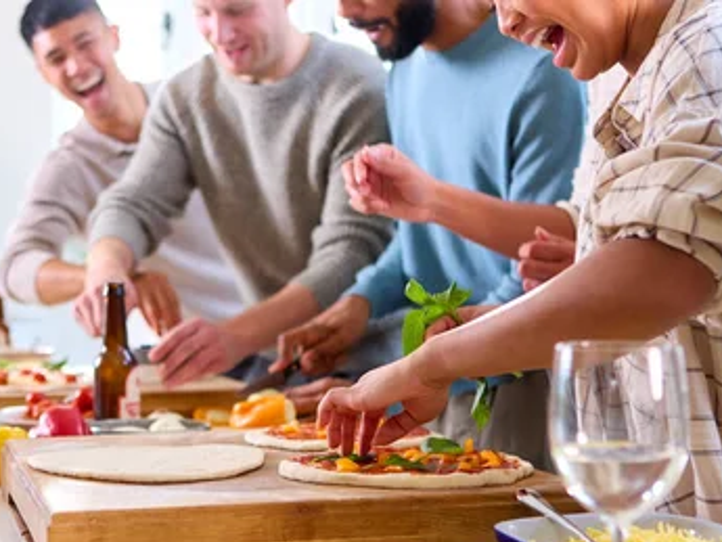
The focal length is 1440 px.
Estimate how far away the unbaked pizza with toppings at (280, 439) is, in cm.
185.0
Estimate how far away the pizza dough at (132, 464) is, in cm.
160.5
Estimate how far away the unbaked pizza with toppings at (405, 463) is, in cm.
151.6
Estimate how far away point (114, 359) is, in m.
2.40
